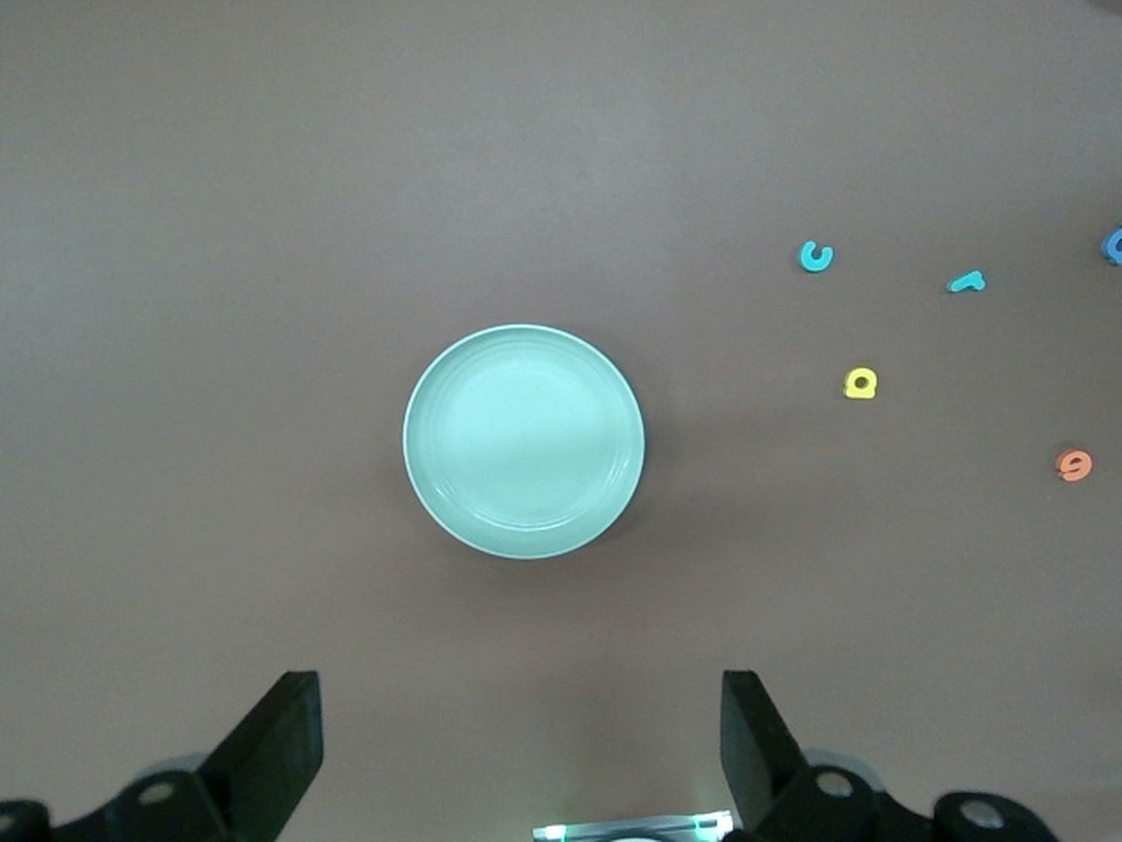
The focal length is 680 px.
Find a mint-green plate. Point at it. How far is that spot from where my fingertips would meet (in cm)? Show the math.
Where the fingertips would meet: pixel (523, 685), depth ≈ 16.4 cm
Mint-green plate: pixel (523, 421), depth ≈ 57.4 cm
Ahead = object depth − fingertip depth = 57.4 − 16.4 = 41.0 cm
Right of the fingertips ≈ -2.6 cm
Down from the fingertips ≈ -6.8 cm
Distance = √(ahead² + right² + down²) = √(41.0² + (-2.6)² + (-6.8)²) = 41.6 cm
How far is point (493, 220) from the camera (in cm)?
54.6
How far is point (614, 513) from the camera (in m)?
0.567
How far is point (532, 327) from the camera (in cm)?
53.6
